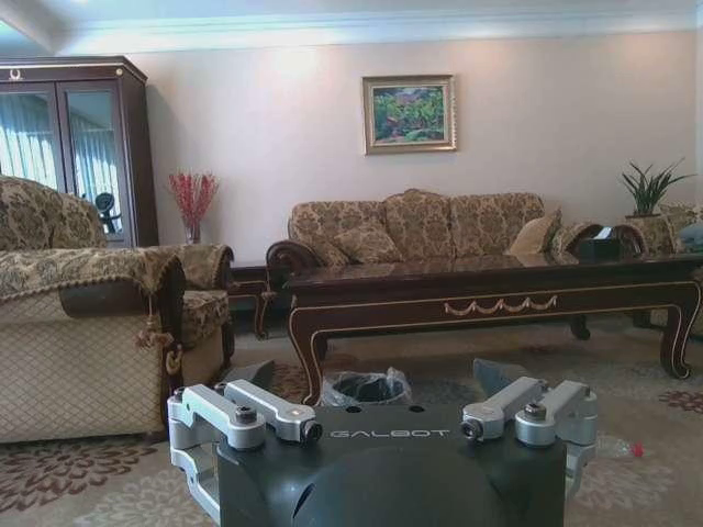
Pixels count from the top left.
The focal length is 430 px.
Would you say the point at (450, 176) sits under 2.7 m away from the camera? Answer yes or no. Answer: no
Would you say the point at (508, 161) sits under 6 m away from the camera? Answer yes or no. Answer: yes
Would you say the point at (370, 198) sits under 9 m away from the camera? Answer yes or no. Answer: yes
